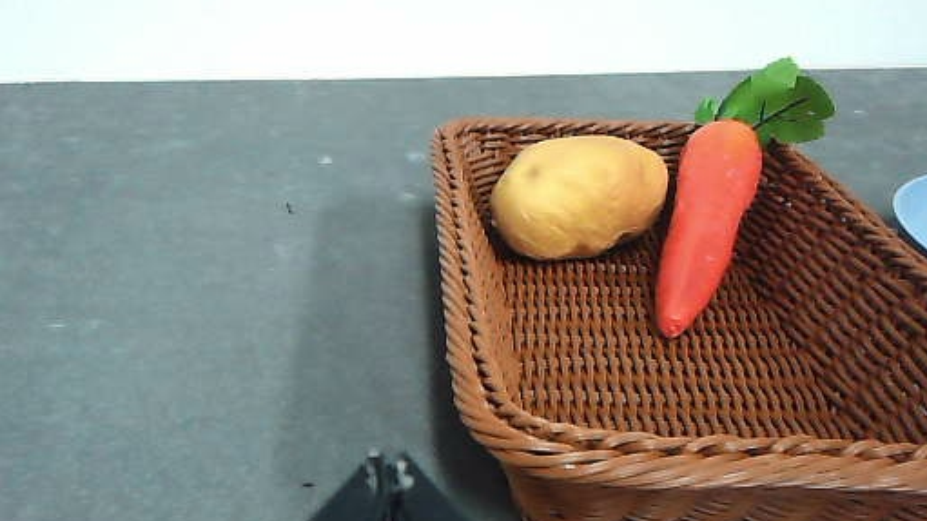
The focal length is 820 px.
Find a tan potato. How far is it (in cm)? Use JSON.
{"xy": [579, 195], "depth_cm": 40.3}
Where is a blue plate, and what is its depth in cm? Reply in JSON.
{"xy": [926, 200], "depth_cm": 47.8}
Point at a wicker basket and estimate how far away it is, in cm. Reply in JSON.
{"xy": [840, 449], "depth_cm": 24.3}
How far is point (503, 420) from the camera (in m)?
0.257
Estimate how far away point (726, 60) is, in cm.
74.2
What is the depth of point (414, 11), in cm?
69.0
